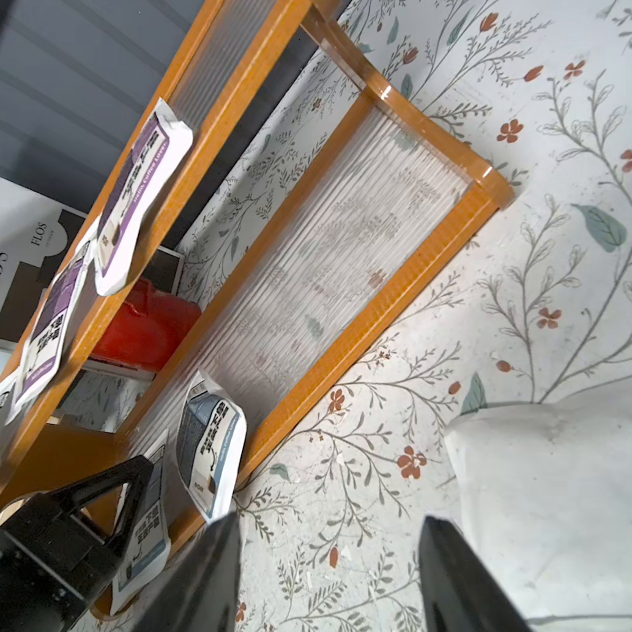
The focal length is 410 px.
- Does the end effector have to travel left to line up with the white bag located at column 628, row 522?
- No.
- Can you tell how far the white bag located at column 628, row 522 is from the camera? Reply in plain English.
- About 16.9 centimeters.
